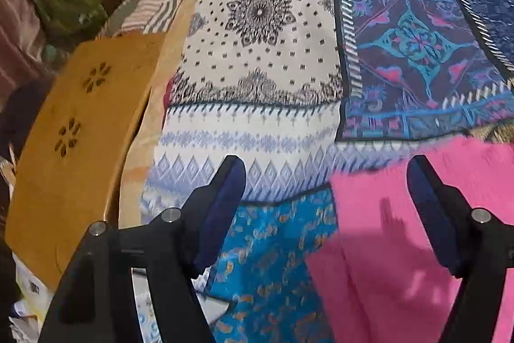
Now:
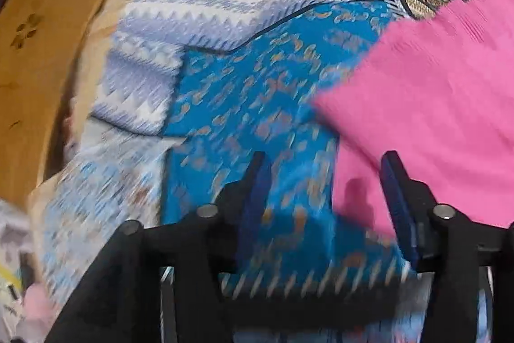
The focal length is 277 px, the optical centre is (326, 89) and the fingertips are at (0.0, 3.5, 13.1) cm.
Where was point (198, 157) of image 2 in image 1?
[239, 341]
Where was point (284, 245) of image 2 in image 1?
out of view
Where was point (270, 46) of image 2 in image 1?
[315, 219]
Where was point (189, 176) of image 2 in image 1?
out of view
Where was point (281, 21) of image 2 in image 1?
[327, 185]
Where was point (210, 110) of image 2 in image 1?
[254, 276]
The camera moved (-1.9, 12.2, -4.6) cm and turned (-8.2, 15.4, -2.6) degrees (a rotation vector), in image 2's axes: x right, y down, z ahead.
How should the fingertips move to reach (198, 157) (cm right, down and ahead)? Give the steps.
Match in image 1: (239, 341)
Lens distortion: too large to triangulate
Estimated depth: about 18.8 cm
Right of the camera: about -9.6 cm
Down from the camera: about 5.2 cm
Offset = (right, down, depth) - fingertips = (-9.6, 5.2, 18.8) - (0.0, 3.5, 13.1) = (-9.6, 1.7, 5.7) cm
Would the fingertips close on that exact spot? no
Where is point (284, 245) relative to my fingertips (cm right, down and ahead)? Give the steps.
Match in image 1: out of view, so can't triangulate
Estimated depth: about 14.2 cm
Right of the camera: about -2.5 cm
Down from the camera: about 9.1 cm
Offset = (right, down, depth) - fingertips = (-2.5, 9.1, 14.2) - (0.0, 3.5, 13.1) = (-2.5, 5.6, 1.1) cm
Would the fingertips close on that exact spot? no
